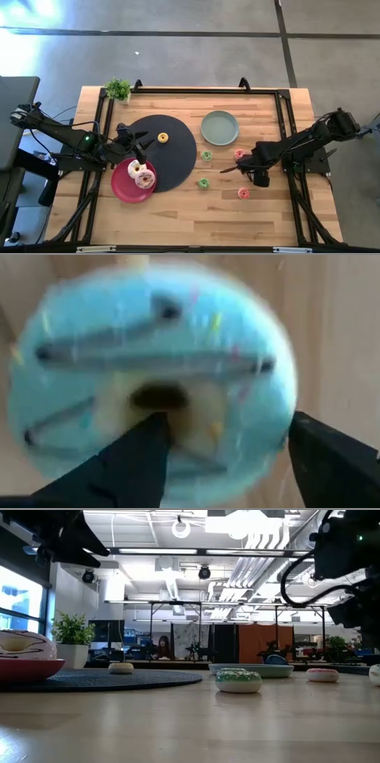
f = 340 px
Question: In which lateral direction, left or right, does the pale-green iced donut at (151, 379) sit relative to the gripper?
Answer: I'm going with left.

Question: how far up or down should you move the gripper, in its own frame, to line up on the pale-green iced donut at (151, 379)?
Answer: Moving 0.8 inches up aligns it.

